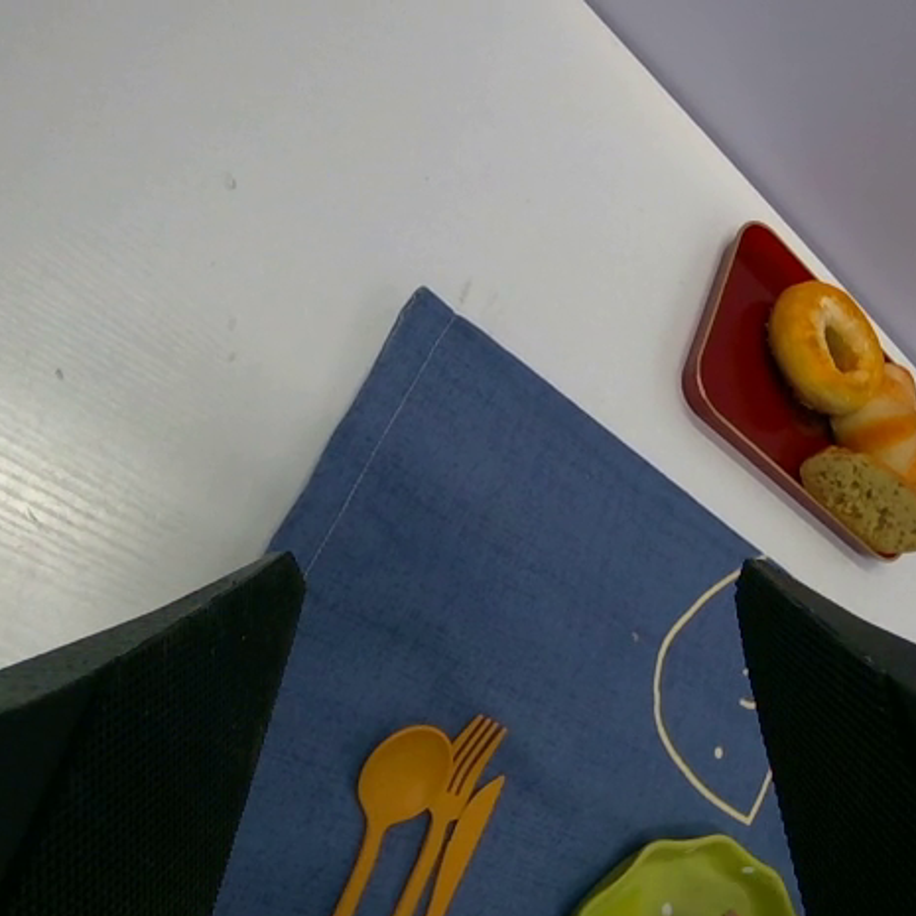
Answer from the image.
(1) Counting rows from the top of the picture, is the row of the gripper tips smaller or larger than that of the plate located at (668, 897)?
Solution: Smaller.
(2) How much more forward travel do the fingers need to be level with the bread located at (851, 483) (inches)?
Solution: 9.9 in.
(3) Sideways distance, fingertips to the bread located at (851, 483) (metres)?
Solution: Right 0.212 m.
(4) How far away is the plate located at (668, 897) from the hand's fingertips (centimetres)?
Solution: 33.3 cm.
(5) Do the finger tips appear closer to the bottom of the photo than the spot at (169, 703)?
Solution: No.
